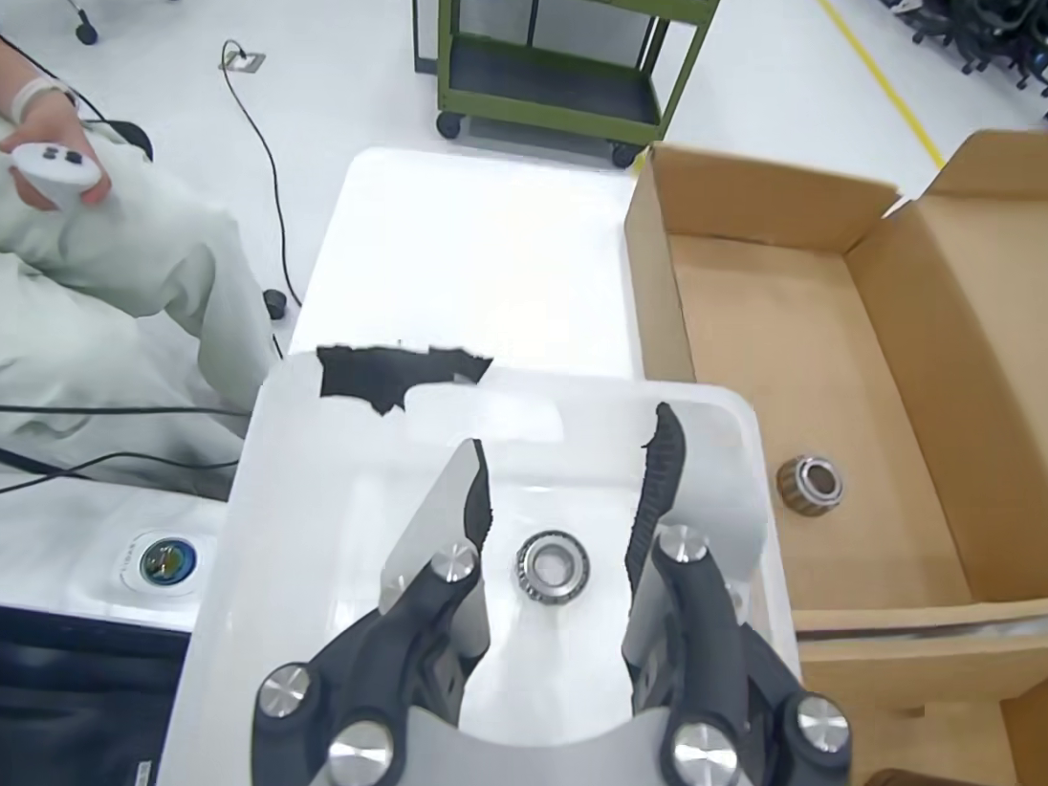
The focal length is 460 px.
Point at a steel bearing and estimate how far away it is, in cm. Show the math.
Location: (552, 564)
Edges: (516, 567), (589, 567)
Size in the image = 589 − 516 = 73 px
Physical size ≈ 3.9 cm
Distance from the camera = focal length × physical size / size in the image = 460 × 3.9 / 73 = 24.6 cm
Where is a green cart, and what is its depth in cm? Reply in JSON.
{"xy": [559, 100], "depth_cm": 121.7}
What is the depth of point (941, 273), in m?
0.31
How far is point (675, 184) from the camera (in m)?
0.33
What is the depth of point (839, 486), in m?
0.27
